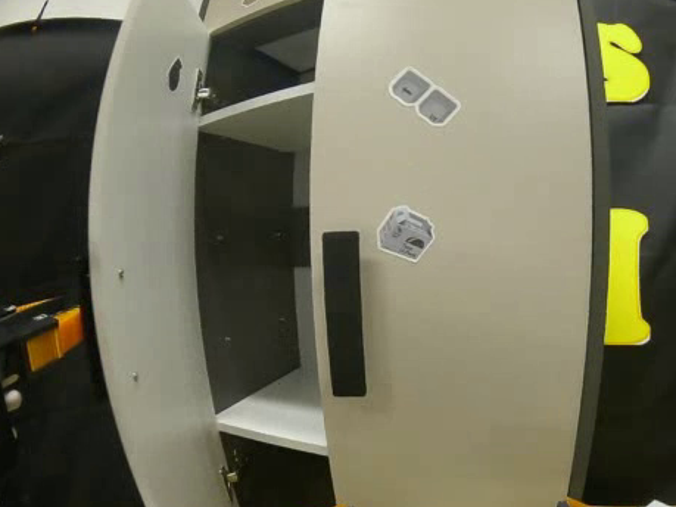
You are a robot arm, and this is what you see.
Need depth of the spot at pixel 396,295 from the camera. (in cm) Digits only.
39
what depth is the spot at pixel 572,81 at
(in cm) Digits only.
35
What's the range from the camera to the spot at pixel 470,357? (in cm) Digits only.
38
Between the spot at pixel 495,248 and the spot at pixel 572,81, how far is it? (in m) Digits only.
0.21
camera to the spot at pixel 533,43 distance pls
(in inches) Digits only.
14
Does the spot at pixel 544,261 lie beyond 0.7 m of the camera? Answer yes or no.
No.
